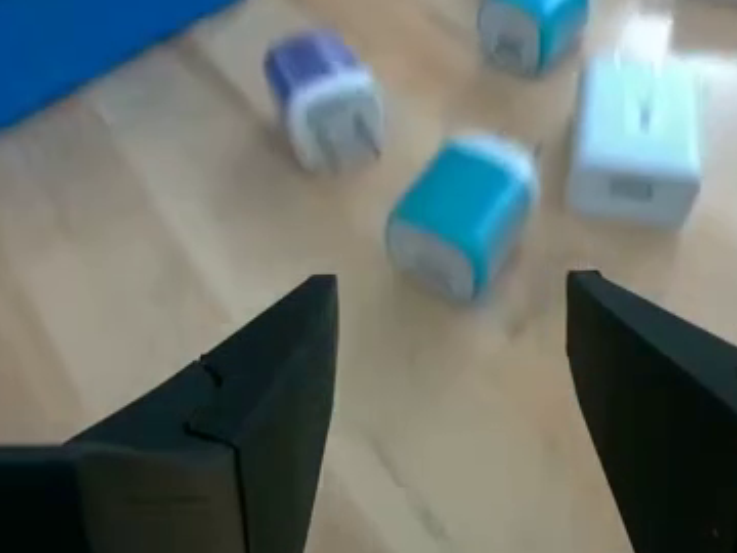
[request] If you're looking at the purple-and-white plug block located at (x=320, y=78) in the image and want to look at the teal charger block located at (x=457, y=220) next, which way do you shift your gaze, right or left?
[reply] Right
[request] As the camera sees it, on which side, right or left, is the teal charger block located at (x=457, y=220) free to be touched without a sideways swipe also catching the purple-and-white plug block located at (x=320, y=78)?
[reply] Right
